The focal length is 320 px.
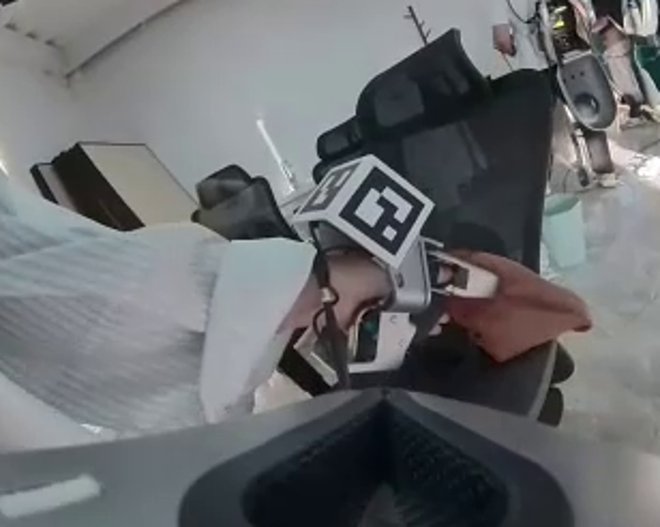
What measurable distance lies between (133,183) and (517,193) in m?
2.468

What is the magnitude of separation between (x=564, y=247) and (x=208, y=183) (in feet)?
6.639

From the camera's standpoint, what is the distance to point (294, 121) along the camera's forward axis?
265.8cm

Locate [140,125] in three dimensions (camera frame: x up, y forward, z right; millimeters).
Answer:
(1168, 2635, -1721)

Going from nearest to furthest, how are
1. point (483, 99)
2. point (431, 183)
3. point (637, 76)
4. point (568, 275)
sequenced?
point (483, 99) < point (431, 183) < point (568, 275) < point (637, 76)

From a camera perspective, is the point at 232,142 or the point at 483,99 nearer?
the point at 483,99

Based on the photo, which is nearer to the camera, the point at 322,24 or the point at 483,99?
the point at 483,99

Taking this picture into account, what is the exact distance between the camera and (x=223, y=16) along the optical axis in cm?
235.3

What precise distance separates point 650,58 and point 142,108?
4.995 meters

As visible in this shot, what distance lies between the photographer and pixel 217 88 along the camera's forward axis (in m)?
2.566

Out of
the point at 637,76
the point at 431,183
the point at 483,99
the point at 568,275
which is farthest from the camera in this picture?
the point at 637,76

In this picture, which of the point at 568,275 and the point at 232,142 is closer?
the point at 568,275

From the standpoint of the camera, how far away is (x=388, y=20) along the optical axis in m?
2.363

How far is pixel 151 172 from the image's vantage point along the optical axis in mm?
2497

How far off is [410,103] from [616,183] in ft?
6.072

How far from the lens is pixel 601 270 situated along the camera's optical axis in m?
1.117

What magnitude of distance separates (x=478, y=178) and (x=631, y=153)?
2.268m

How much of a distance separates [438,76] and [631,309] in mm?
1093

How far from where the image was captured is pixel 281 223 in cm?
212.2

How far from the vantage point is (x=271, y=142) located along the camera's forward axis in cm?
271.7

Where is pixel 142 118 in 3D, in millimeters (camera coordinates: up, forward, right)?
(1221, 2618, -1701)

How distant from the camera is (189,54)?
245.7 cm

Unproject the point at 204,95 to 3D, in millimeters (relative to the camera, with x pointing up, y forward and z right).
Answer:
(1405, 2579, -1122)
